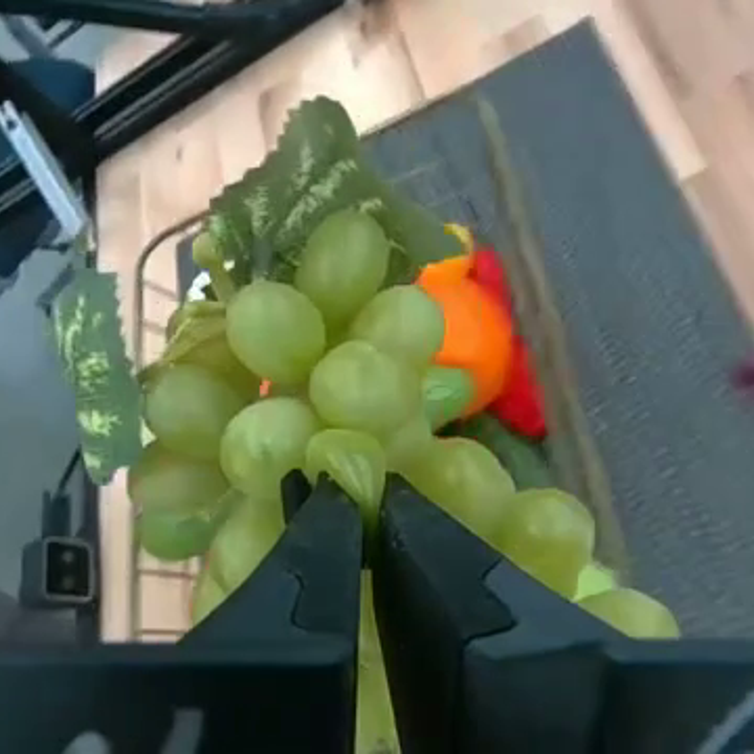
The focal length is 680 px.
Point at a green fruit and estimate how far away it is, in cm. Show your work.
Location: (344, 258)
Endpoints: (310, 297), (379, 227)
Apparent span = sqrt((379 - 310)^2 + (297 - 227)^2) = 98 px
True span ≈ 2.0 cm
Depth = focal length * true span / apparent span = 680 * 2.0 / 98 = 13.9 cm
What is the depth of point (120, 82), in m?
0.695
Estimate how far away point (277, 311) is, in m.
0.130
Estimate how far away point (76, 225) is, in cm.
65.7
